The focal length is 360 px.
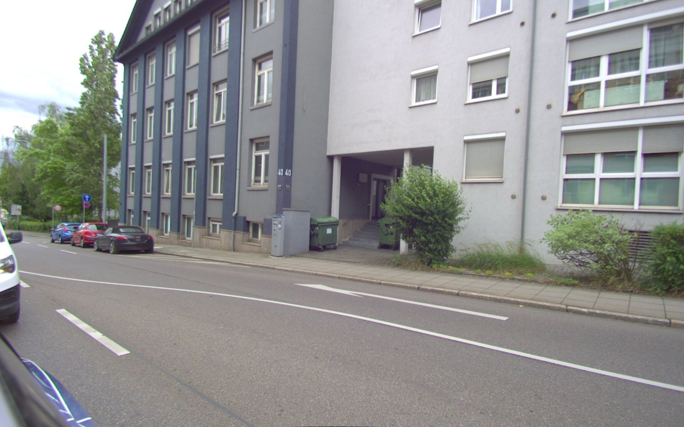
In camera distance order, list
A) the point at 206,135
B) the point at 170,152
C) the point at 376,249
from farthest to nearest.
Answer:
1. the point at 170,152
2. the point at 206,135
3. the point at 376,249

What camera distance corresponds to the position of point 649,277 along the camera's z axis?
312 inches

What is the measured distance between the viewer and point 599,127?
398 inches

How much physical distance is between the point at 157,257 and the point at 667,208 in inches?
714

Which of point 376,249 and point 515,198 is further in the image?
point 376,249

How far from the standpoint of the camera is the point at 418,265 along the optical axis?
35.9 ft

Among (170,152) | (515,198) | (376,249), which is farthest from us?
(170,152)

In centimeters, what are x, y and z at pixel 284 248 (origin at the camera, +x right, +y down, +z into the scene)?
(-216, 149, 1482)

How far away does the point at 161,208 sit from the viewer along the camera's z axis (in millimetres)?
23087

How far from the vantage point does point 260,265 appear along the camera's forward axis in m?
12.5

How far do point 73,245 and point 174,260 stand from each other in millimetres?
12270

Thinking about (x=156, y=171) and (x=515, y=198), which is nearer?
(x=515, y=198)

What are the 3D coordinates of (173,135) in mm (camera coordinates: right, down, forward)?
(-10212, -4707, 22204)

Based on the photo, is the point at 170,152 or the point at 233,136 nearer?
the point at 233,136

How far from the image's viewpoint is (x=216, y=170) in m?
20.0

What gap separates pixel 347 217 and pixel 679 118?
12.7 m

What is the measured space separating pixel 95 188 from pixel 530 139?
43952 mm

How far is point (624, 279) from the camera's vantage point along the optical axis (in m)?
7.81

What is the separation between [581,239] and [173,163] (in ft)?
69.0

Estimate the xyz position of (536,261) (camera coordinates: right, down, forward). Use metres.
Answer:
(5.50, 1.30, 9.78)

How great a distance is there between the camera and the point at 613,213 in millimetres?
8026

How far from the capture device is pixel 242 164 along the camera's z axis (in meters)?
17.2

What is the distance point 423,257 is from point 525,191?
384 cm
